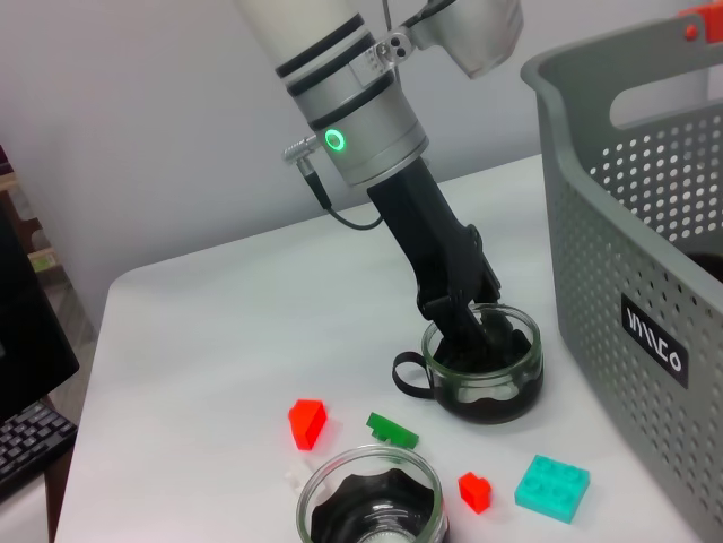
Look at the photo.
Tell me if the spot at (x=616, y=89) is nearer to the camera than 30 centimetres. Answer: no
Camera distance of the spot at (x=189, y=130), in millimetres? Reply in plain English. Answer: The spot at (x=189, y=130) sits 691 millimetres from the camera.
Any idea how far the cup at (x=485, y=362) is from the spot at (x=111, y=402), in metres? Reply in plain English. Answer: From the cup at (x=485, y=362) to the spot at (x=111, y=402) it is 0.302 metres.
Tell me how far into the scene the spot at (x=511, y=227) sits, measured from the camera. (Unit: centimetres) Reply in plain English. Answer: The camera sees the spot at (x=511, y=227) at a depth of 63.9 centimetres.
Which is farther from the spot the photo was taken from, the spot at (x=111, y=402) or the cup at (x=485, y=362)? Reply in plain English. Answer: Of the spot at (x=111, y=402) and the cup at (x=485, y=362), the one sitting further away is the spot at (x=111, y=402).
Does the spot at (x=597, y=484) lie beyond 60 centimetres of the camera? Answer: no
